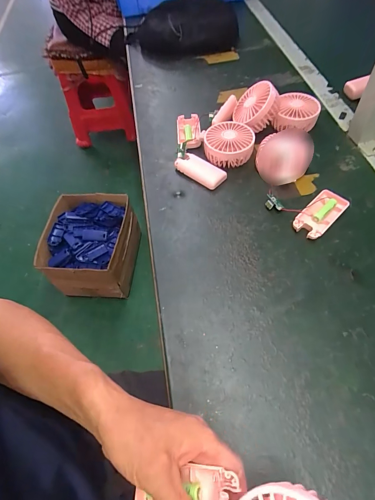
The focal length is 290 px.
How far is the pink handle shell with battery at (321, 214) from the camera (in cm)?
44.2
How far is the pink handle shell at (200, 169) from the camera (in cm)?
50.5
